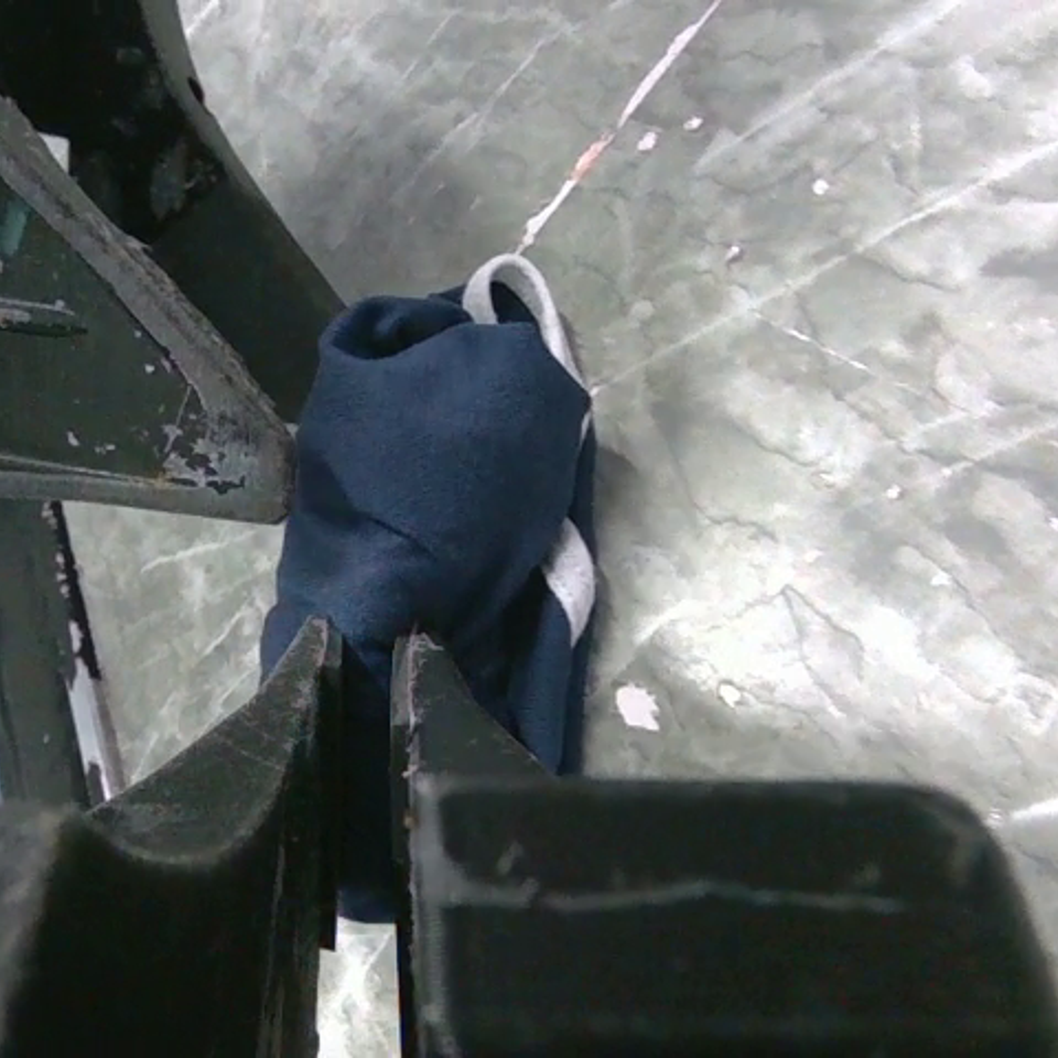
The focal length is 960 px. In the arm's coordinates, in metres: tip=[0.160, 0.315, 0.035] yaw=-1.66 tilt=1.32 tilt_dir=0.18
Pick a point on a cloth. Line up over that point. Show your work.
Cloth: at (441, 516)
Where the gripper would land: (496, 665)
Error right in the image ≈ 0.019 m, after correcting for the viewing angle (in raw pixels, the point is left of the landing spot)
Error up in the image ≈ 0.015 m
Image right, in the arm's axes = (cos(yaw), sin(yaw)) = (cos(-1.66), sin(-1.66)) = (-0.089, -0.996)
Image up, in the arm's axes = (-sin(yaw), cos(yaw)) = (0.996, -0.089)
Move = error right × image right + error up × image up = 0.019 × (-0.089, -0.996) + 0.015 × (0.996, -0.089) = (0.013, -0.020) m
New position = tip + move = (0.160, 0.315) + (0.013, -0.020) = (0.173, 0.295) m
Length of the move = √(0.013² + (-0.020)²) = 0.024 m
Lined up to begin with (within 0.02 m)? 0.024 ≥ 0.02, so no
